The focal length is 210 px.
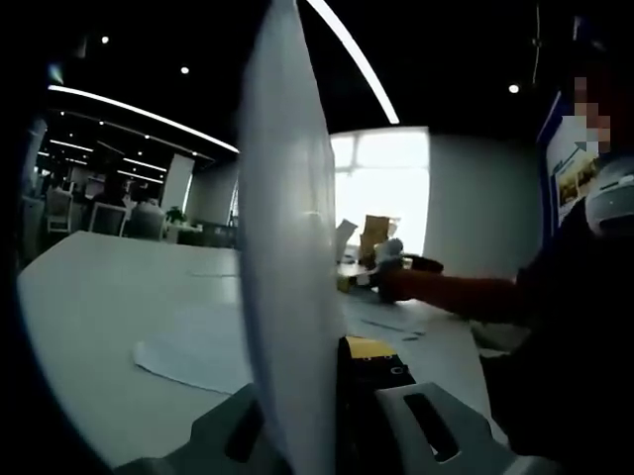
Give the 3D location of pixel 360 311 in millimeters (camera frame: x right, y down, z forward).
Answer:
(55, 151, 420)

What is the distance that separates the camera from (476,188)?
2.009 metres

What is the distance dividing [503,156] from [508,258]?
49.79 inches

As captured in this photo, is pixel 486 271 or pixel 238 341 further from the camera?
pixel 486 271

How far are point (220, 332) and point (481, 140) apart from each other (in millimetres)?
3068

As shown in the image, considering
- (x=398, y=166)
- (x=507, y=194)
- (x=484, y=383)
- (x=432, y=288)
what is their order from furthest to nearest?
1. (x=398, y=166)
2. (x=507, y=194)
3. (x=432, y=288)
4. (x=484, y=383)

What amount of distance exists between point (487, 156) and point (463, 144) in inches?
14.58

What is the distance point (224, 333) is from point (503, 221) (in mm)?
2619

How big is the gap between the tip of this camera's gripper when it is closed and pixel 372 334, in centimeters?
20.7

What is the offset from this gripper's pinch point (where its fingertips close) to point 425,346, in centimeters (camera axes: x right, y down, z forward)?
(13.8, 10.9, 13.5)

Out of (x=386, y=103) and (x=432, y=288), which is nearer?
(x=432, y=288)

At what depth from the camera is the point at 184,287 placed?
323mm

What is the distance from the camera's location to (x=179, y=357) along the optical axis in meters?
0.134

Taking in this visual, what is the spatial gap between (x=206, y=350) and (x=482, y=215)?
2589 millimetres

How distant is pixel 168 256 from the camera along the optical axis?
1.726ft

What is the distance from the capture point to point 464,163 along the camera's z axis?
212.2cm

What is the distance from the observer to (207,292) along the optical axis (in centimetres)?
34.2

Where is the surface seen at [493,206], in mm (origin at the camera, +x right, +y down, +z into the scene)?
(1843, -381, 1877)

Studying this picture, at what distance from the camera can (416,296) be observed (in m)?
0.444

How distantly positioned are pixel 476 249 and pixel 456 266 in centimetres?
31.4

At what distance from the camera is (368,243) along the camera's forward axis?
179.1 cm

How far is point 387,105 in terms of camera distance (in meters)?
2.062

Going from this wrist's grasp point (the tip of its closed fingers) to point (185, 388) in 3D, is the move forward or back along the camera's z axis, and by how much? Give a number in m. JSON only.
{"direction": "back", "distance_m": 0.024}

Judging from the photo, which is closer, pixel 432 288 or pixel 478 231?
pixel 432 288

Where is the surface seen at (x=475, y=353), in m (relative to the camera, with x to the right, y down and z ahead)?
(0.207, 0.168, 0.221)

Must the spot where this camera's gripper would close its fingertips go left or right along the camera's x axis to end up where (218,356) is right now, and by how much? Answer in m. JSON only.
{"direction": "left", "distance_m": 0.114}

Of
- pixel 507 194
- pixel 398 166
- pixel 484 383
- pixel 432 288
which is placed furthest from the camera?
pixel 398 166
